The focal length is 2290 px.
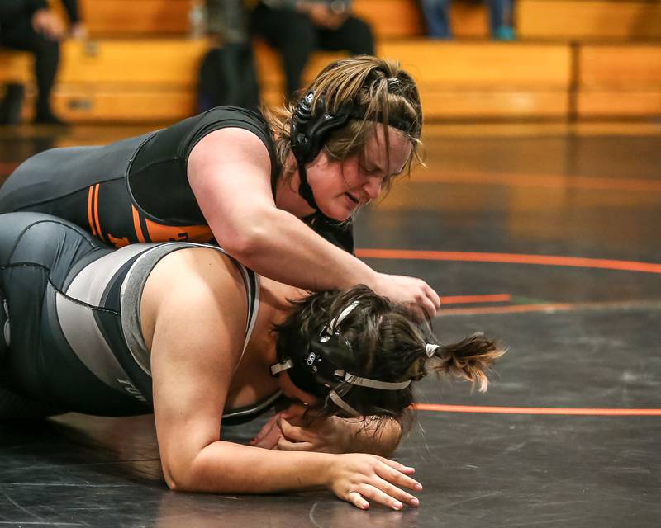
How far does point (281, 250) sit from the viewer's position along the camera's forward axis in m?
4.19

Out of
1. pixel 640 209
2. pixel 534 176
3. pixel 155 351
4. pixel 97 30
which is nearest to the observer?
pixel 155 351

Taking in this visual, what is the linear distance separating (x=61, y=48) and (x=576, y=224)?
740 centimetres

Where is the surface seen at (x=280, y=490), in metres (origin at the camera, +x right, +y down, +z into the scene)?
(-0.09, 0.40, 4.05)

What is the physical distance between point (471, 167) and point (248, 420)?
9715mm

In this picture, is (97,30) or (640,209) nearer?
(640,209)

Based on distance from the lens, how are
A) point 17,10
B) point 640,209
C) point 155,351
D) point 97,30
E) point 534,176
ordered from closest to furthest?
point 155,351 → point 640,209 → point 534,176 → point 17,10 → point 97,30

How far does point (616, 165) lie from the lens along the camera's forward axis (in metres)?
14.5

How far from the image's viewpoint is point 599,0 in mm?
21558

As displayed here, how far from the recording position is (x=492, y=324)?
6.75 m

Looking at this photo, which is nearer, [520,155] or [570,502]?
[570,502]

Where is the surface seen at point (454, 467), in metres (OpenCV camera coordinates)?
(0.24, 0.40, 4.47)

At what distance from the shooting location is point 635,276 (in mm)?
8198

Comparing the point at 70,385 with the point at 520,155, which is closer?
the point at 70,385

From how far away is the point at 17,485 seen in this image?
421 cm

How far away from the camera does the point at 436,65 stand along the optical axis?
19343 millimetres

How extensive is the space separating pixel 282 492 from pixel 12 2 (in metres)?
12.7

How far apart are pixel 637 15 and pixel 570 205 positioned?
10.5 m

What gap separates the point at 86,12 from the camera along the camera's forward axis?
19.2 metres

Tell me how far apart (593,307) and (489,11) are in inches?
516

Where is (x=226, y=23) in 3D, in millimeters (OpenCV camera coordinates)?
(-788, -1830, 17387)

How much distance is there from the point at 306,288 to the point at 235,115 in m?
0.46

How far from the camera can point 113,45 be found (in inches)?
702
